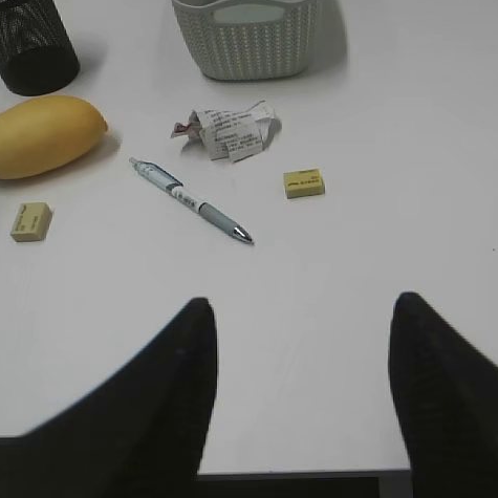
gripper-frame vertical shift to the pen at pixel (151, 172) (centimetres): down: 7
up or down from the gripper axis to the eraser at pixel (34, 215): down
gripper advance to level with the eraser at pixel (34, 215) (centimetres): 29
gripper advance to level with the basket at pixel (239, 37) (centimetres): 42
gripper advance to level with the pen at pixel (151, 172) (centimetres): 34
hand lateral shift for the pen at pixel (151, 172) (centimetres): left: 13
